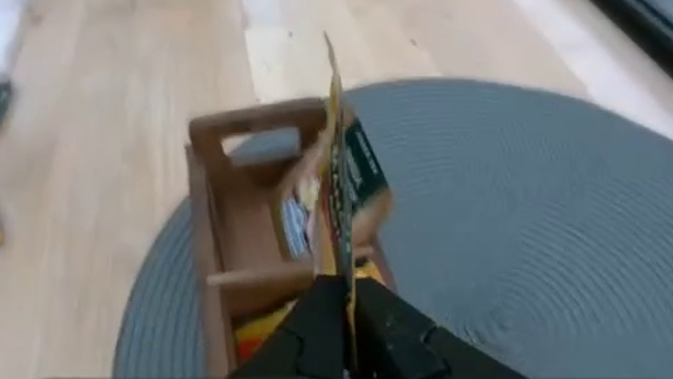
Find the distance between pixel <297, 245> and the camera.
About 21.8 centimetres
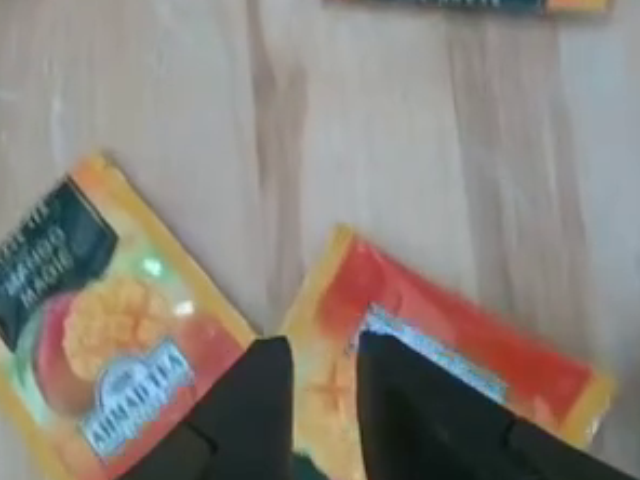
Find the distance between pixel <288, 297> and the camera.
About 16.2 centimetres
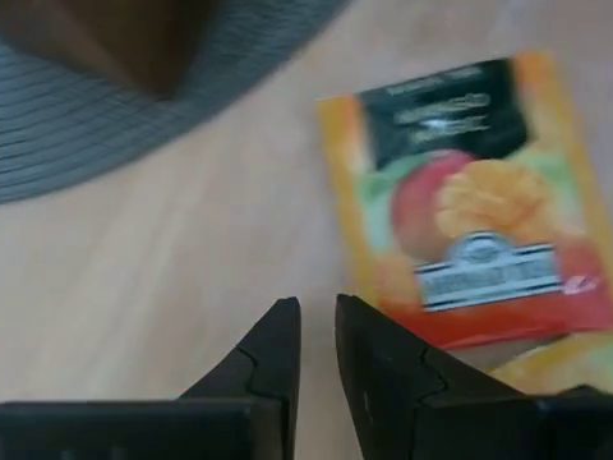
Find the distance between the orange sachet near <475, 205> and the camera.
About 11.3 centimetres
